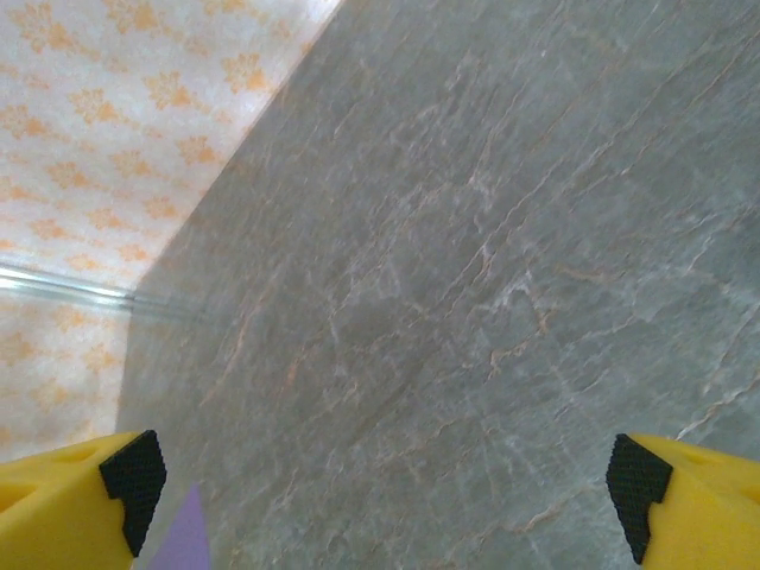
What distance along the pointing axis separates the jaws from the purple sheet at (192, 536)? -> roughly 21.7 centimetres
Sideways distance, fingertips to the purple sheet at (192, 536)? -> left: 18.2 centimetres
To aim the TCP right at the purple sheet at (192, 536), is that up or down in the image? -> down
